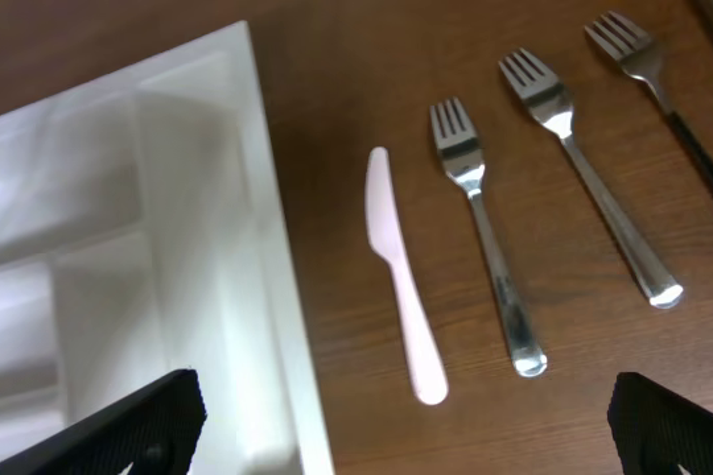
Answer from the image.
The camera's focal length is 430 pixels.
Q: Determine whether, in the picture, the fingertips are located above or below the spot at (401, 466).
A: above
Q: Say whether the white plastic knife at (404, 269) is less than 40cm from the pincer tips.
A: yes
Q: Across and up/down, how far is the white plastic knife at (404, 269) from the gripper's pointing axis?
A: right by 0.1cm, down by 6.9cm
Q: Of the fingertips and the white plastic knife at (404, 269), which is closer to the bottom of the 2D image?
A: the fingertips
